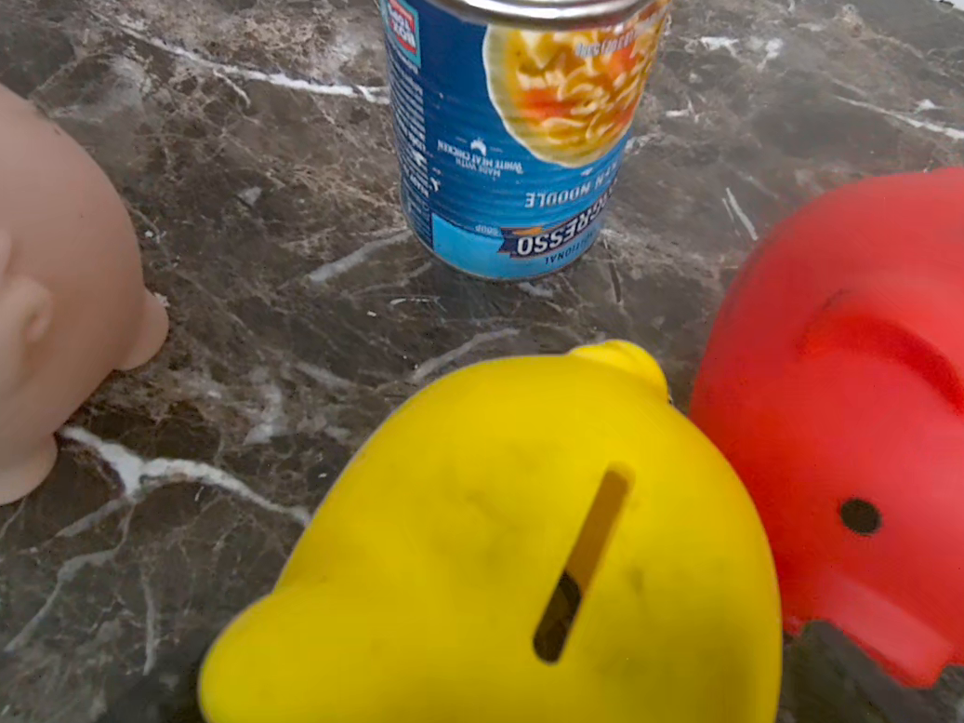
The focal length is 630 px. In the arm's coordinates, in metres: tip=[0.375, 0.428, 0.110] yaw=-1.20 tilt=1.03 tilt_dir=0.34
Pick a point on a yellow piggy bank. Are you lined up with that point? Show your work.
Yellow piggy bank: at (495, 582)
Going straight down, the gripper lands at: (516, 664)
Error right in the picture ≈ -0.004 m
Error up in the picture ≈ 0.010 m
Picture right, in the arm's axes = (cos(yaw), sin(yaw)) = (cos(-1.20), sin(-1.20)) = (0.362, -0.932)
Picture up, in the arm's axes = (-sin(yaw), cos(yaw)) = (0.932, 0.362)
Move = error right × picture right + error up × picture up = -0.004 × (0.362, -0.932) + 0.010 × (0.932, 0.362) = (0.008, 0.007) m
Goal = tip + move = (0.375, 0.428) + (0.008, 0.007) = (0.383, 0.435) m
Distance to move = √(0.008² + 0.007²) = 0.011 m
Lined up (within 0.02 m)? 0.011 < 0.02, so yes
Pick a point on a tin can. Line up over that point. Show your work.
Tin can: at (522, 43)
Going straight down, the gripper lands at: (516, 664)
Error right in the picture ≈ -0.001 m
Error up in the picture ≈ 0.123 m
Picture right, in the arm's axes = (cos(yaw), sin(yaw)) = (cos(-1.20), sin(-1.20)) = (0.362, -0.932)
Picture up, in the arm's axes = (-sin(yaw), cos(yaw)) = (0.932, 0.362)
Move = error right × picture right + error up × picture up = -0.001 × (0.362, -0.932) + 0.123 × (0.932, 0.362) = (0.114, 0.045) m
Goal = tip + move = (0.375, 0.428) + (0.114, 0.045) = (0.489, 0.473) m
Distance to move = √(0.114² + 0.045²) = 0.123 m
Already lined up (within 0.02 m)? 0.123 ≥ 0.02, so no
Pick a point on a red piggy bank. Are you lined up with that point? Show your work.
Red piggy bank: at (955, 429)
Going straight down, the gripper lands at: (516, 664)
Error right in the picture ≈ 0.081 m
Error up in the picture ≈ 0.037 m
Picture right, in the arm's axes = (cos(yaw), sin(yaw)) = (cos(-1.20), sin(-1.20)) = (0.362, -0.932)
Picture up, in the arm's axes = (-sin(yaw), cos(yaw)) = (0.932, 0.362)
Move = error right × picture right + error up × picture up = 0.081 × (0.362, -0.932) + 0.037 × (0.932, 0.362) = (0.064, -0.062) m
Goal = tip + move = (0.375, 0.428) + (0.064, -0.062) = (0.439, 0.366) m
Distance to move = √(0.064² + (-0.062)²) = 0.089 m
Lined up (within 0.02 m)? 0.089 ≥ 0.02, so no
